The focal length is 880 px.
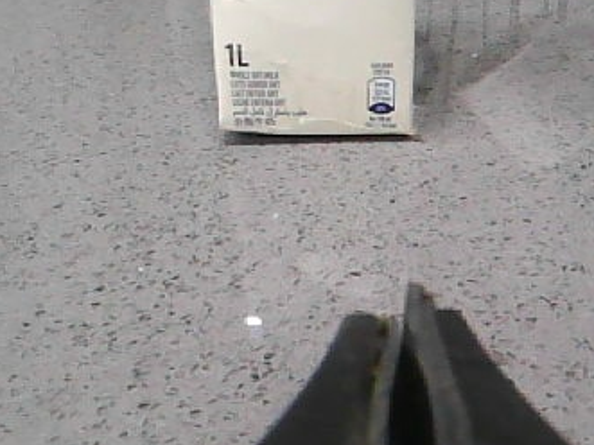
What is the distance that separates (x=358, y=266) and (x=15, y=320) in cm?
9.4

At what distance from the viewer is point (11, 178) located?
1.059ft

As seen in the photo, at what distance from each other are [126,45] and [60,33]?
43 mm

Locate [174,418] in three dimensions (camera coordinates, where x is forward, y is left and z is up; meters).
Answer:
(0.211, 0.028, -0.045)

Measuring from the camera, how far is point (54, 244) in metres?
0.281

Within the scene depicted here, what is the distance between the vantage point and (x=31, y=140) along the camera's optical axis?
0.348 meters

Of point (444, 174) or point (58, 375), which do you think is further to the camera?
point (444, 174)

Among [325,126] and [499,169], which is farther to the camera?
[325,126]

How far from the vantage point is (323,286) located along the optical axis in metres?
0.252

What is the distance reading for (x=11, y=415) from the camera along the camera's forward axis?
8.55 inches

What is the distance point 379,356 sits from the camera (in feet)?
0.343

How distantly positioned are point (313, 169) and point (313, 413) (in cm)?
22.7

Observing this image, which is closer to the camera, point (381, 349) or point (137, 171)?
point (381, 349)

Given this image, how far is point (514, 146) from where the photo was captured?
1.049 ft

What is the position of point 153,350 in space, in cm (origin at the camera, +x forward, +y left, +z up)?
(23.3, 3.6, -3.2)

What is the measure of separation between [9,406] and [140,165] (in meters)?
0.123

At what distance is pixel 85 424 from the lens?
0.698 ft

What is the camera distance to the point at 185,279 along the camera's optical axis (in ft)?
0.853

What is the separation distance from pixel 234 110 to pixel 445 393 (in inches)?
9.63

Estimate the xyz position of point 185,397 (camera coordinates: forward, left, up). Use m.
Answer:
(0.217, 0.026, -0.041)

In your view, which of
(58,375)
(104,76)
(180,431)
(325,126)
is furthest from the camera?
(104,76)

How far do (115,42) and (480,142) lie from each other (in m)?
0.206

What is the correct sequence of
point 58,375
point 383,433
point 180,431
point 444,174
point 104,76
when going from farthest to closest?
point 104,76
point 444,174
point 58,375
point 180,431
point 383,433
